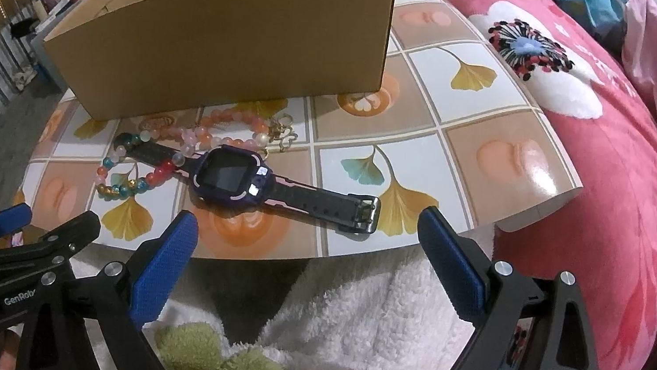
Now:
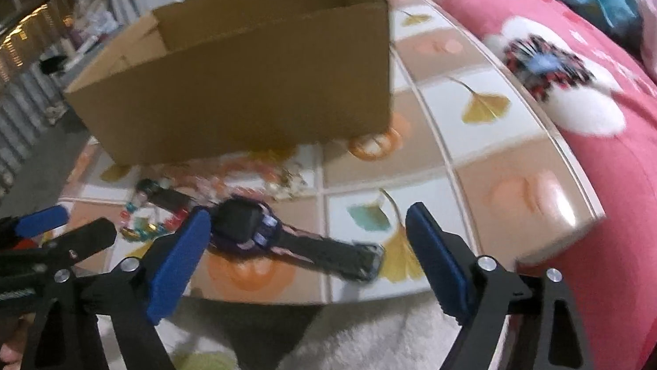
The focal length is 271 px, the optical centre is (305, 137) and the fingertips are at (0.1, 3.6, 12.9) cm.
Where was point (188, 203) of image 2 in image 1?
[171, 156]
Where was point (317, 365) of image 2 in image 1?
[304, 327]
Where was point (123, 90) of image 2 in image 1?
[104, 38]
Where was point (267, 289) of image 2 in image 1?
[260, 244]
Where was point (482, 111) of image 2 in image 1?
[470, 79]
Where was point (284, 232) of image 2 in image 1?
[277, 184]
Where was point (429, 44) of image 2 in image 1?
[418, 14]
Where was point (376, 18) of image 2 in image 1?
out of view
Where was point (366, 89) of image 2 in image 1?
[364, 45]
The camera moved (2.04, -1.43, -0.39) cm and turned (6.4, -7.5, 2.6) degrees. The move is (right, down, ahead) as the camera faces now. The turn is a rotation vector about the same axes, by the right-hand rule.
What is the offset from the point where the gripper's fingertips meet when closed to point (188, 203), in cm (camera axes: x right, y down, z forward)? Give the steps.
Match in image 1: (171, 156)
Lens distortion: small
Without the rotation = (171, 156) rotated by (-6.4, 7.5, -2.6) degrees = (213, 190)
Disparity in x = 213 − 188 = 25 px
Pixels from centre = 213 − 305 = -92 px
Depth = (focal length × move right − pixels from centre × move ahead) ÷ disparity = (271 × 2.04 − (-92) × (-0.39)) ÷ 25 = (552.84 − 35.88) ÷ 25 = 516.96 ÷ 25 = 20.7 cm
Right of the camera ≈ -9.8 cm
Down from the camera ≈ 5.5 cm
From the fingertips = (right, down, depth) − fingertips = (-9.8, 5.5, 20.7) − (0.1, 3.6, 12.9) = (-9.9, 1.9, 7.8) cm
Would closing now pinch that exact spot? no
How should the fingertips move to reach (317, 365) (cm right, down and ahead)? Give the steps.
Match in image 1: (304, 327)
Lens distortion: significant, but it mostly cancels in the depth
Without the rotation = (304, 327) rotated by (-6.4, 7.5, -2.6) degrees = (352, 378)
Disparity in x = 352 − 317 = 35 px
Pixels from centre = 352 − 305 = 47 px
Depth = (focal length × move right − pixels from centre × move ahead) ÷ disparity = (271 × 2.04 − 47 × (-0.39)) ÷ 35 = (552.84 − (-18.33)) ÷ 35 = 571.17 ÷ 35 = 16.3 cm
Right of the camera ≈ 1.0 cm
Down from the camera ≈ 18.7 cm
From the fingertips = (right, down, depth) − fingertips = (1.0, 18.7, 16.3) − (0.1, 3.6, 12.9) = (0.9, 15.1, 3.4) cm
Would closing now pinch that exact spot? no
